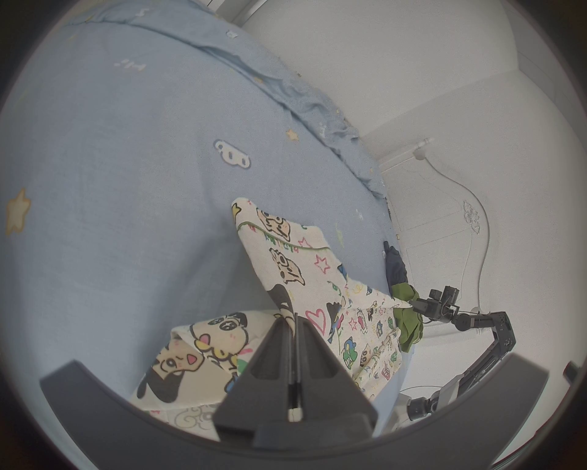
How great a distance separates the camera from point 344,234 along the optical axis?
0.341 m

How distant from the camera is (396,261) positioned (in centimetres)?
53.7

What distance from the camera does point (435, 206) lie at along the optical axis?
856mm

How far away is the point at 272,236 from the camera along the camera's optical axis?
0.149 m

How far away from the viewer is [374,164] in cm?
76.8

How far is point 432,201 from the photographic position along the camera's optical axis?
87.7 cm

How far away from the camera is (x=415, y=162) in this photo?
3.281 ft

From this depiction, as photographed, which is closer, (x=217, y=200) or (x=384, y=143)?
(x=217, y=200)

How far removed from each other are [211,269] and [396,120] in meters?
1.957

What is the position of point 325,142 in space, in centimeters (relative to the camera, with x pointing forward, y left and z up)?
(44.9, -10.0, 29.2)

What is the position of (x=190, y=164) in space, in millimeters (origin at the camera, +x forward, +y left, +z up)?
(134, 103, 71)

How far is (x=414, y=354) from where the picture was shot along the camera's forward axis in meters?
0.635

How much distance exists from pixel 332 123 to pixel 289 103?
192mm

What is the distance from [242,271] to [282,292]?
0.064 metres

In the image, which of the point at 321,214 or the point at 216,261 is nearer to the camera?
the point at 216,261

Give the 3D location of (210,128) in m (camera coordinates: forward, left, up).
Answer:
(0.162, 0.105, 0.135)

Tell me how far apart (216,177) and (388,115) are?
1924 mm

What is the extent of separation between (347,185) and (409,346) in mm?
661

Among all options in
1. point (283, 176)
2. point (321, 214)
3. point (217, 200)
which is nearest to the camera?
point (217, 200)

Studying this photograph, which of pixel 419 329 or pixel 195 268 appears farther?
pixel 419 329

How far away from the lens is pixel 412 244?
937 mm

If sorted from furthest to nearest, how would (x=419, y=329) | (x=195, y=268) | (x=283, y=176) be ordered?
(x=419, y=329)
(x=283, y=176)
(x=195, y=268)

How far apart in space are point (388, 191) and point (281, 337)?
138.9 cm
